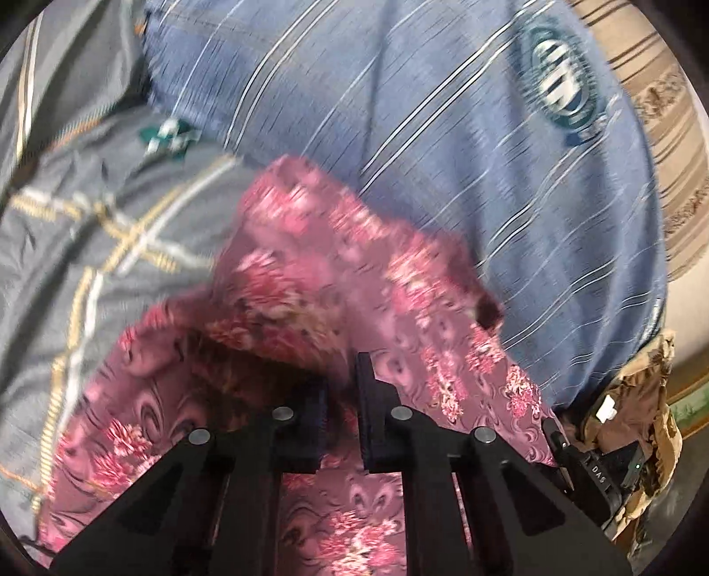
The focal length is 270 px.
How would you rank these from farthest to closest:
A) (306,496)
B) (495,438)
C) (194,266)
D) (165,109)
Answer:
(165,109), (194,266), (306,496), (495,438)

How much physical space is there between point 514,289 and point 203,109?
40.6 cm

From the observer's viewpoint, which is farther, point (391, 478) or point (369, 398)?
point (391, 478)

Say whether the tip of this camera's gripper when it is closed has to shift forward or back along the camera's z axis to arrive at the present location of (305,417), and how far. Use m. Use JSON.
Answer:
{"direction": "back", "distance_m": 0.054}

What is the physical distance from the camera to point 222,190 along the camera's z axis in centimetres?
18.9

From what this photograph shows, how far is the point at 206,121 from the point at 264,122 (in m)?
0.06

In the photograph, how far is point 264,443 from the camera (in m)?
0.06

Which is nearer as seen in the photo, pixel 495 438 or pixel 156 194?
pixel 495 438

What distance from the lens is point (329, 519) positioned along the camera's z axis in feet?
0.42

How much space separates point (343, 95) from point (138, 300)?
0.23m

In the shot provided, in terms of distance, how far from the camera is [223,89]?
194mm

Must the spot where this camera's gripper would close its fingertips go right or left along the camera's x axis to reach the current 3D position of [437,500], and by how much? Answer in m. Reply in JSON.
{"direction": "right", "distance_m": 0.020}

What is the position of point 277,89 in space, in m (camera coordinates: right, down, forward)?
(-0.064, -0.188, 0.196)

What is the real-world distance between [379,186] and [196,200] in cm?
16.3

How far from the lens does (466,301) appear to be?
27.5 centimetres

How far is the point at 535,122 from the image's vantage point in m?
0.18

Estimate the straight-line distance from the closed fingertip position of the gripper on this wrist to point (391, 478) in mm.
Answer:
114

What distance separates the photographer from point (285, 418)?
73 millimetres

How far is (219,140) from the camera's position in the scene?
0.719ft

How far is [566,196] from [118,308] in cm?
41.0

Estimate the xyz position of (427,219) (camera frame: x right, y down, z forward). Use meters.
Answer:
(0.082, -0.072, 0.258)

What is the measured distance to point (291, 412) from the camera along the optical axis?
75mm

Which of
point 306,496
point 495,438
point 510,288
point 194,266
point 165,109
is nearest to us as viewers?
point 495,438

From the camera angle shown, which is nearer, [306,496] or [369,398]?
[369,398]

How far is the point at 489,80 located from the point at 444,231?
167 millimetres

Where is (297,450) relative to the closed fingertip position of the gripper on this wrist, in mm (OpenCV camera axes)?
(-13, 9, -66)

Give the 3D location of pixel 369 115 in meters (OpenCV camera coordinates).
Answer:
(0.021, -0.158, 0.208)
